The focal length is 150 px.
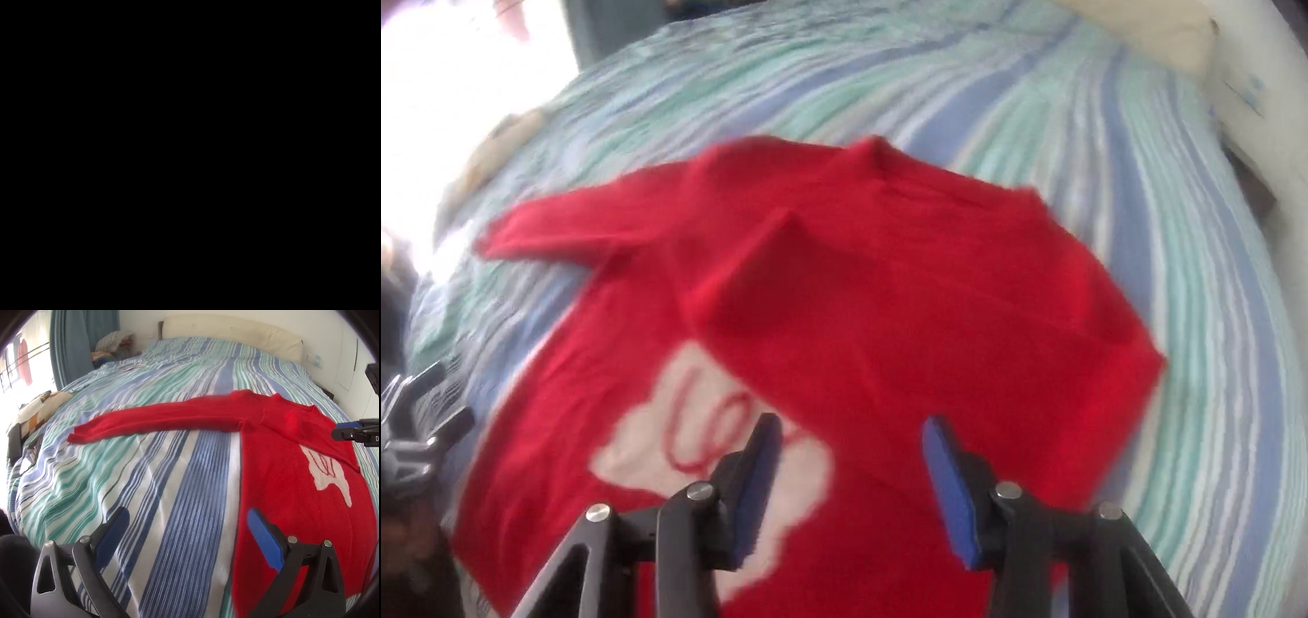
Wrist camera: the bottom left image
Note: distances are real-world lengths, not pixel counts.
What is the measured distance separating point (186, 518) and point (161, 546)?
0.04 metres

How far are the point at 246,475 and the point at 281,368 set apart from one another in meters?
1.31

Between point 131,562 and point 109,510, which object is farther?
point 109,510

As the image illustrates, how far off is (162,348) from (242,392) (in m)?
1.40

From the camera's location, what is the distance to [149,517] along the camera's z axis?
0.443ft

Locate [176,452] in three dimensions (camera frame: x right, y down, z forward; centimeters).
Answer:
(-1.4, -2.0, 19.5)

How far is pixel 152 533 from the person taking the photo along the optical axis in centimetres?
12.3

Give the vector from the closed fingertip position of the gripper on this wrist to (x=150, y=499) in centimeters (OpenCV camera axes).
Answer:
(-3.8, 0.0, 1.7)

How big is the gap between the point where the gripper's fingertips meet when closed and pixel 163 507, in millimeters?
28

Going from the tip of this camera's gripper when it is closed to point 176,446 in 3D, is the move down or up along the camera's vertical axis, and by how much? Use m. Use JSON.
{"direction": "up", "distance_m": 0.063}

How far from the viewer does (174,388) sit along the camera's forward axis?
1.163 feet

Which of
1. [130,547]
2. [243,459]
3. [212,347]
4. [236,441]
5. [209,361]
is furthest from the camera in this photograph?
[212,347]

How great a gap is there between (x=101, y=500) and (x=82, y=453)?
110 mm

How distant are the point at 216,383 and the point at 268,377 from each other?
37.5 cm

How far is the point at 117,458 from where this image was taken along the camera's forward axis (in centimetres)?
18.5

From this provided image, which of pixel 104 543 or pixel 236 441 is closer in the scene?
pixel 104 543

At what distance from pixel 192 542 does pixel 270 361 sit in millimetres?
1470

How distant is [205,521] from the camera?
13.3 centimetres

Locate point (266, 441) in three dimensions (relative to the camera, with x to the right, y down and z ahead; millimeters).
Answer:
(125, -40, 206)

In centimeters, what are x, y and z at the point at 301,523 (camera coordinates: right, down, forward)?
(12.8, 6.3, 11.7)

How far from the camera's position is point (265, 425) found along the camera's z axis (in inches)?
9.21

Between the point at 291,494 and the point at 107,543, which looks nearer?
the point at 107,543

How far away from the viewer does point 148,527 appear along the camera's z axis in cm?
12.7

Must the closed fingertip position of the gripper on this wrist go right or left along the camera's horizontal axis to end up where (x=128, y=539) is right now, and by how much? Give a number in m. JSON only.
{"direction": "left", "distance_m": 0.055}

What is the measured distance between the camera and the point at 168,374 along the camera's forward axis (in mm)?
473

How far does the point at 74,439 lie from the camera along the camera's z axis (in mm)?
219

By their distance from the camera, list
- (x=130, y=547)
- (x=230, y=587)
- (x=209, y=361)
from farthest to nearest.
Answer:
1. (x=209, y=361)
2. (x=130, y=547)
3. (x=230, y=587)
